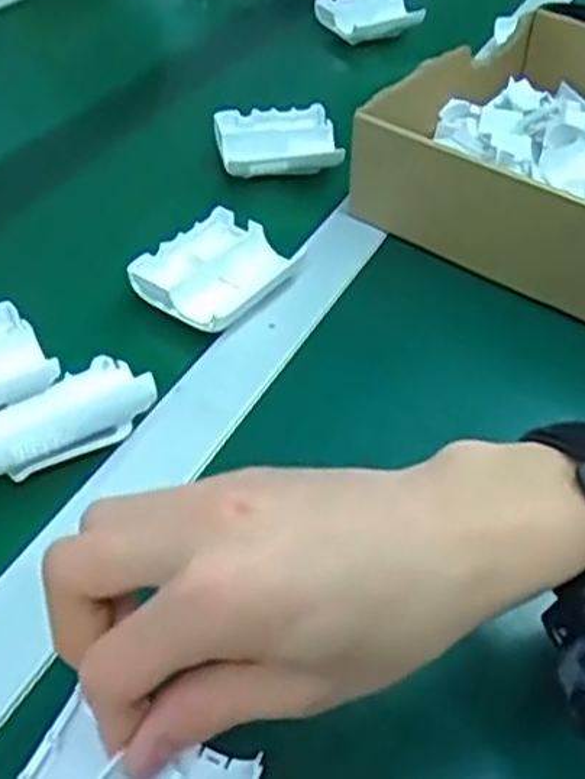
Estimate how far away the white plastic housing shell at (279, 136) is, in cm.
62.6
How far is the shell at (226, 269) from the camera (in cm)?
51.2
